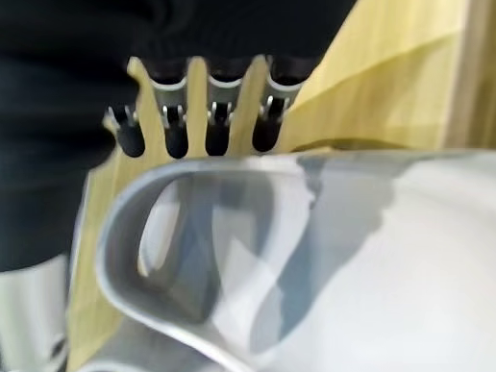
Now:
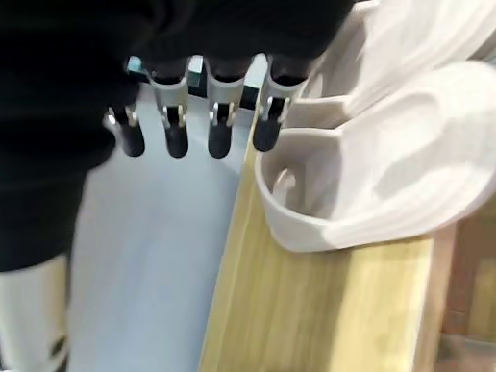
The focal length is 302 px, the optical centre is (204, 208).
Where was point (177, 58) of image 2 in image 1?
on the gripper
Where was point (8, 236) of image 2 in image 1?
on the gripper
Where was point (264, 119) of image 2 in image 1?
on the gripper
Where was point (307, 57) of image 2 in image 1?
on the gripper
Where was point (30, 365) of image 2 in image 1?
on the gripper
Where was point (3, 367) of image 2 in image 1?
on the gripper
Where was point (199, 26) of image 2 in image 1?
on the gripper
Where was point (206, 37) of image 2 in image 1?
on the gripper
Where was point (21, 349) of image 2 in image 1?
on the gripper
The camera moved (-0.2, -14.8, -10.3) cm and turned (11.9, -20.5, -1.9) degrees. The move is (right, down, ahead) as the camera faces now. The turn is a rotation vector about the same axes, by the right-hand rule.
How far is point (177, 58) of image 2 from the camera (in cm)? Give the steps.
Match in image 1: it moves with the camera, so can't triangulate
Depth by eye ≈ 7.5 cm
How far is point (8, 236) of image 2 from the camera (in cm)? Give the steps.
Match in image 1: it moves with the camera, so can't triangulate
Depth by eye ≈ 6.1 cm
